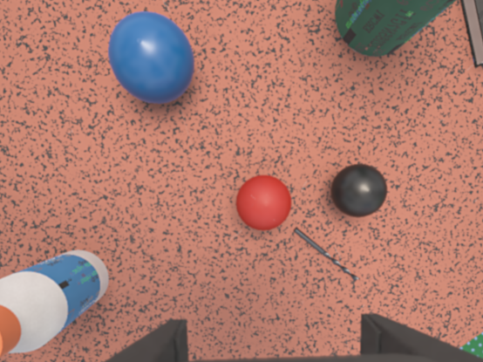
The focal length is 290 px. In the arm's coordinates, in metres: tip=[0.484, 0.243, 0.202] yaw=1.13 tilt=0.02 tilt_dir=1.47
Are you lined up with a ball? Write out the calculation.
Ball: pixel (263, 202)
Where the gripper would land: (255, 252)
Gap right in the picture ~ 0.005 m
Gap up in the picture ~ 0.046 m
Picture right, in the arm's axes = (cos(yaw), sin(yaw)) = (cos(1.13), sin(1.13)) = (0.427, 0.904)
Picture up, in the arm's axes = (-sin(yaw), cos(yaw)) = (-0.904, 0.427)
Move = gap right * picture right + gap up * picture up = 0.005 * (0.427, 0.904) + 0.046 * (-0.904, 0.427) = (-0.039, 0.024) m
New position = tip + move = (0.484, 0.243) + (-0.039, 0.024) = (0.445, 0.267) m
Distance to move = sqrt((-0.039)**2 + 0.024**2) = 0.046 m
Lined up (within 0.02 m)? 0.046 >= 0.02, so no
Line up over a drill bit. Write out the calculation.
Drill bit: pixel (323, 252)
Where the gripper would land: (255, 252)
Gap right in the picture ~ 0.059 m
Gap up in the picture ~ 0.000 m
Picture right, in the arm's axes = (cos(yaw), sin(yaw)) = (cos(1.13), sin(1.13)) = (0.427, 0.904)
Picture up, in the arm's axes = (-sin(yaw), cos(yaw)) = (-0.904, 0.427)
Move = gap right * picture right + gap up * picture up = 0.059 * (0.427, 0.904) + 0.000 * (-0.904, 0.427) = (0.025, 0.053) m
New position = tip + move = (0.484, 0.243) + (0.025, 0.053) = (0.509, 0.296) m
Distance to move = sqrt(0.025**2 + 0.053**2) = 0.059 m
Lined up before the move (within 0.02 m)? 0.059 >= 0.02, so no
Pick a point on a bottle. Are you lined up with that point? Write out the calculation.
Bottle: pixel (24, 310)
Where the gripper would land: (255, 252)
Gap right in the picture ~ -0.134 m
Gap up in the picture ~ -0.008 m
Picture right, in the arm's axes = (cos(yaw), sin(yaw)) = (cos(1.13), sin(1.13)) = (0.427, 0.904)
Picture up, in the arm's axes = (-sin(yaw), cos(yaw)) = (-0.904, 0.427)
Move = gap right * picture right + gap up * picture up = -0.134 * (0.427, 0.904) + (-0.008) * (-0.904, 0.427) = (-0.050, -0.125) m
New position = tip + move = (0.484, 0.243) + (-0.050, -0.125) = (0.434, 0.118) m
Distance to move = sqrt((-0.050)**2 + (-0.125)**2) = 0.135 m
Lined up (within 0.02 m)? 0.135 >= 0.02, so no
